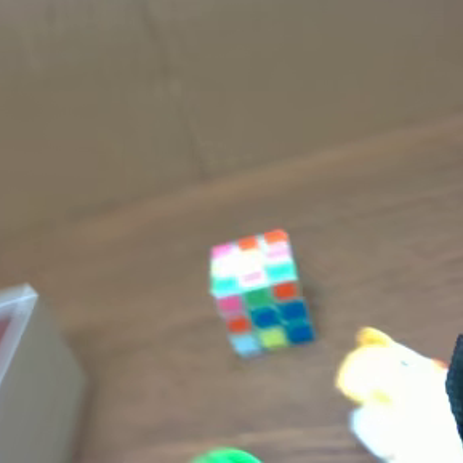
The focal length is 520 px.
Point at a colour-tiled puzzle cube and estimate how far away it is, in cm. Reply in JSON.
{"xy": [255, 281], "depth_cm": 34.0}
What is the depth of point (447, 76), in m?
0.57
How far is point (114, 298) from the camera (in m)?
0.48
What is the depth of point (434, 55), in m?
0.56
